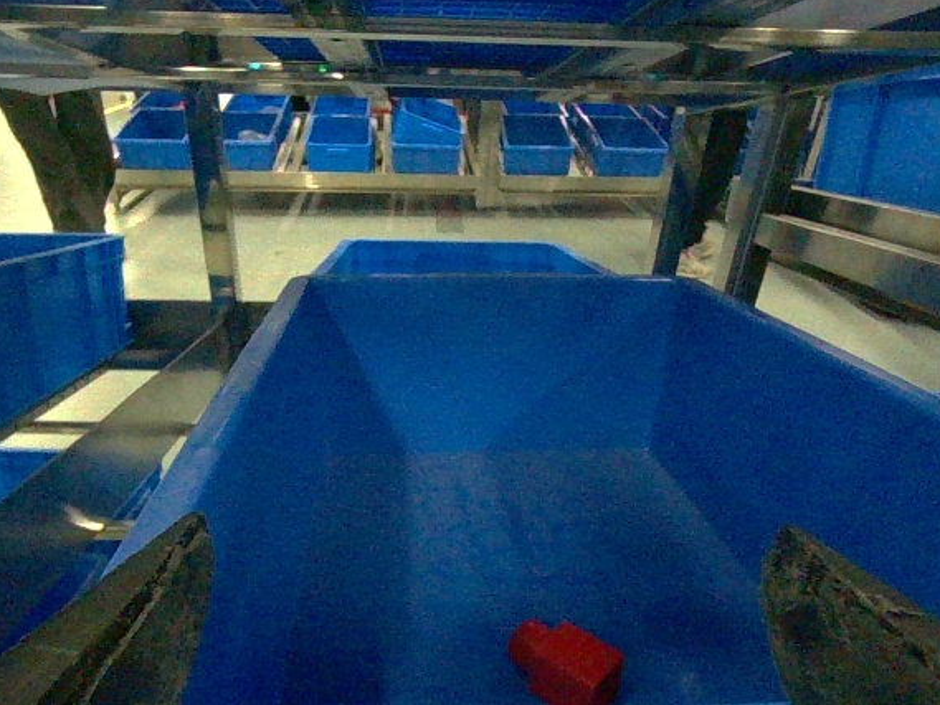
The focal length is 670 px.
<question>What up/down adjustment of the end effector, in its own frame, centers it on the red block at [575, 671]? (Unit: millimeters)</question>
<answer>224 millimeters down</answer>
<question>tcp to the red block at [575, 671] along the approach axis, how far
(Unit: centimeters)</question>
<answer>~14.4 centimeters</answer>
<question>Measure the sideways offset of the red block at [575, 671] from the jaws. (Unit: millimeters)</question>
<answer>67 millimeters to the right</answer>
